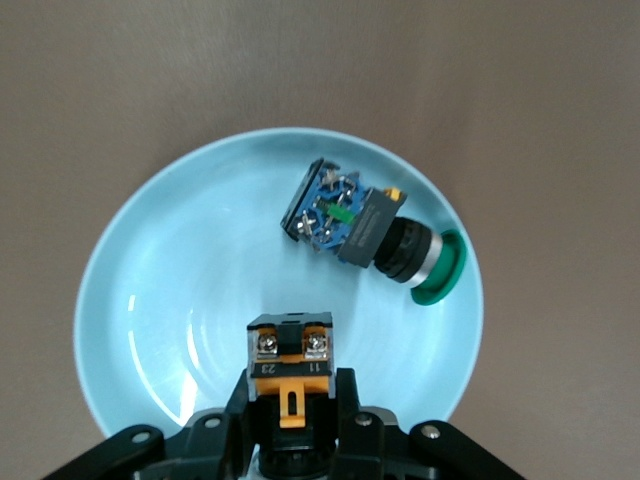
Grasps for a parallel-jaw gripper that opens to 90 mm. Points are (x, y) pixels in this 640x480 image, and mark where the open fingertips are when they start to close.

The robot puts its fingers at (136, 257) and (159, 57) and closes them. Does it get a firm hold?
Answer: No

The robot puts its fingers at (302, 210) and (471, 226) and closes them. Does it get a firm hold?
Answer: No

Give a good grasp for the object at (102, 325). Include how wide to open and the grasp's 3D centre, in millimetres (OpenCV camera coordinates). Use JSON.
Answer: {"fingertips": [[299, 268], [314, 105]], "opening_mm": 73, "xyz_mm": [-7, -25, 174]}

